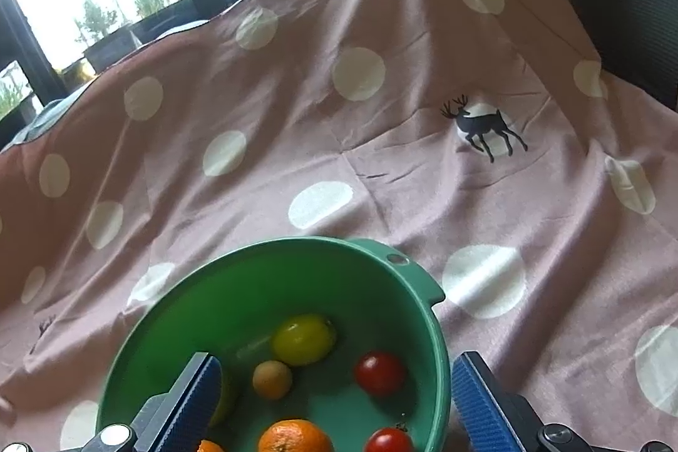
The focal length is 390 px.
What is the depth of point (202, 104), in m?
0.497
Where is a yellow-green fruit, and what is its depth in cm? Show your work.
Position in the image: (305, 339)
Endpoints: (294, 316), (311, 362)
Span in the image = √((311 − 294)² + (362 − 316)²) = 49 px
True span ≈ 3.3 cm
Depth = focal length × true span ÷ span in the image = 390 × 3.3 ÷ 49 = 26.3 cm
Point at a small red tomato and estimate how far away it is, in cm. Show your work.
Position in the image: (378, 372)
Endpoints: (360, 359), (399, 387)
Span in the image = √((399 − 360)² + (387 − 359)²) = 48 px
True span ≈ 3.0 cm
Depth = focal length × true span ÷ span in the image = 390 × 3.0 ÷ 48 = 24.4 cm
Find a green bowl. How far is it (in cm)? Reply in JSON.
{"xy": [378, 296], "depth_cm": 22.3}
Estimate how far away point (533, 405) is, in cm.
19.9
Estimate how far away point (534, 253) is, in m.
0.277
